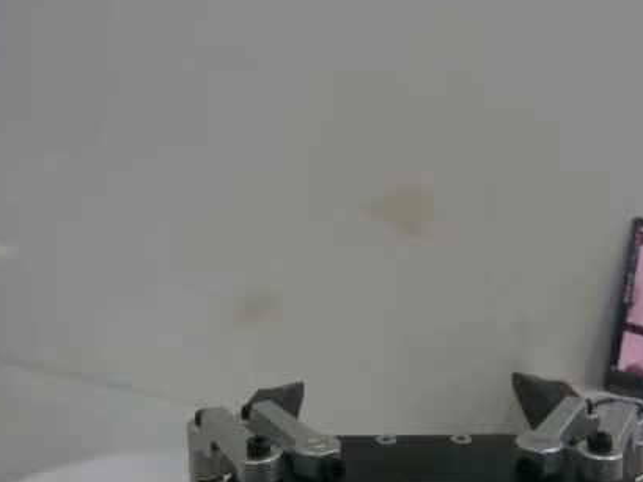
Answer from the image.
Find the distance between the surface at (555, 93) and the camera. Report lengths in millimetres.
I'd say 719 millimetres.

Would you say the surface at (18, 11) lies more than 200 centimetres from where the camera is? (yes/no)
No.

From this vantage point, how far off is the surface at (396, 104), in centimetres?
I'd estimate 70 centimetres.

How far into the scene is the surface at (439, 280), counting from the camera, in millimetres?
Close to 706 millimetres.

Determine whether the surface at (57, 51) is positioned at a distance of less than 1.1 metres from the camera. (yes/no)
Yes.

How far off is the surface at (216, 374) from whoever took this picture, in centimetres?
The surface at (216, 374) sits about 68 centimetres away.

